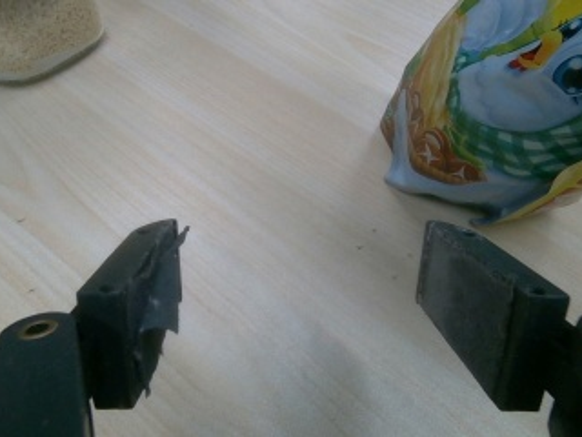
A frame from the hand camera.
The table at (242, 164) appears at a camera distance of 6.8 inches.
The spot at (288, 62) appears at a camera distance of 8.5 inches.
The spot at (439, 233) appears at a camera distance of 3.7 inches.
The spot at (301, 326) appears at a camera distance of 5.4 inches.
